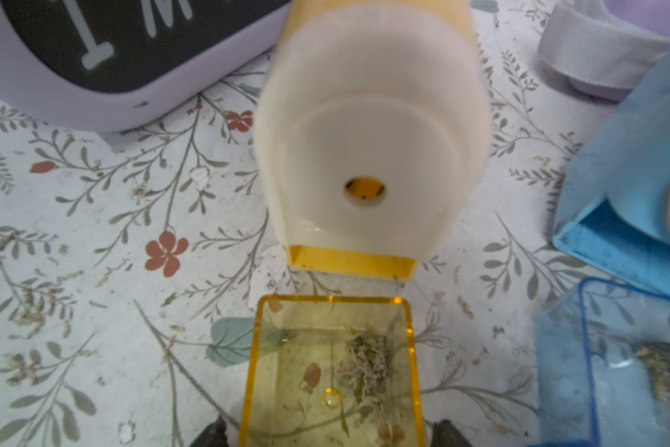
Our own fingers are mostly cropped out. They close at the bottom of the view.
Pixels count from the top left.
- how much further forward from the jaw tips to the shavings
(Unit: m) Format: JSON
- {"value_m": 0.021}
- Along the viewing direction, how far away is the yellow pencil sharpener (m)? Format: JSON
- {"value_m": 0.053}
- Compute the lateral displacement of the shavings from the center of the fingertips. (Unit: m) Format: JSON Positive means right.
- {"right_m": 0.011}
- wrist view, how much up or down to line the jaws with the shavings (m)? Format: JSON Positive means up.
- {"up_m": 0.010}
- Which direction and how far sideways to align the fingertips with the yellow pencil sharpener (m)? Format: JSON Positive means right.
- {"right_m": 0.006}
